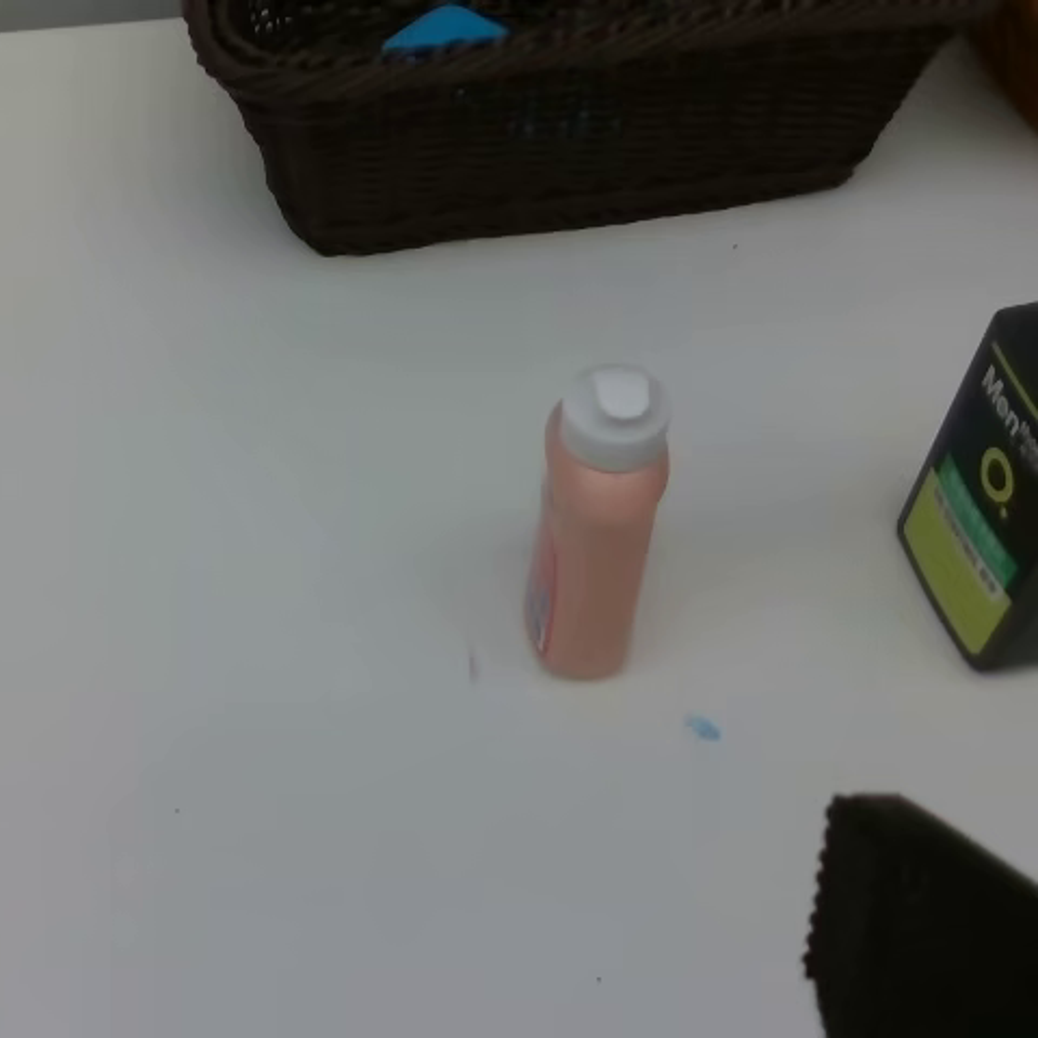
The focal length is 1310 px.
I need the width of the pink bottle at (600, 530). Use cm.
The pink bottle at (600, 530): about 3.2 centimeters.
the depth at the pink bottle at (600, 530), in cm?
It's about 35.8 centimeters away.
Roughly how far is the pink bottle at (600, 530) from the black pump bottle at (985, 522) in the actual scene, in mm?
About 122 millimeters.
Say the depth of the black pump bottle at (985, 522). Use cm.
The black pump bottle at (985, 522) sits about 38.9 centimeters away.
